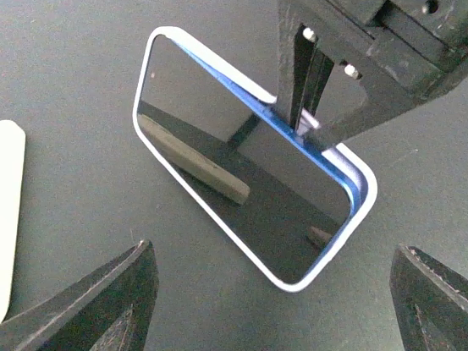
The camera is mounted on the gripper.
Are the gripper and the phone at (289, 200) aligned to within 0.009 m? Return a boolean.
False
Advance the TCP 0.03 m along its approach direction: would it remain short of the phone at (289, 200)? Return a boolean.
True
